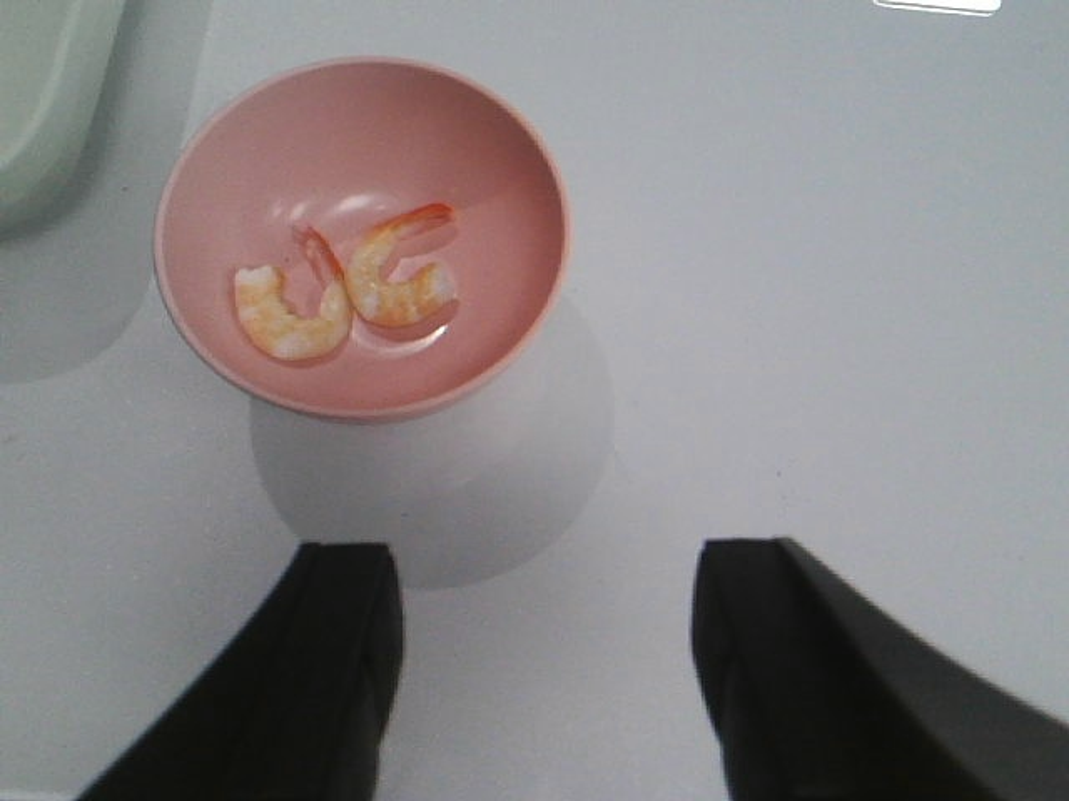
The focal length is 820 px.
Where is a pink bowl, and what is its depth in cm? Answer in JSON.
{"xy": [336, 146], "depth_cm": 30.9}
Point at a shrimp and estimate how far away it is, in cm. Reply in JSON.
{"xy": [291, 337], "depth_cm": 29.8}
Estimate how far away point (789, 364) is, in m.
0.33
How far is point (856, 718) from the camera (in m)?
0.08
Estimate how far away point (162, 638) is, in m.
0.28
